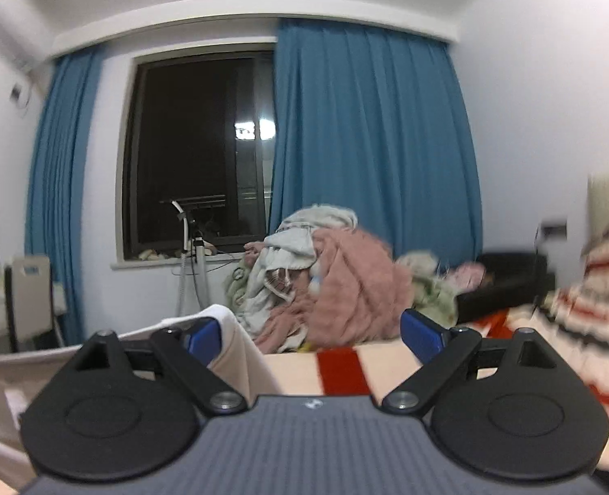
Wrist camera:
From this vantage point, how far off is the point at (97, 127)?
163cm

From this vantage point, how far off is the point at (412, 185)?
185cm

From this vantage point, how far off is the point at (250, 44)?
181cm

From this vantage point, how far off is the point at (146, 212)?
179cm

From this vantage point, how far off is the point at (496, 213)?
175cm

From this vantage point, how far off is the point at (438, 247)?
187cm

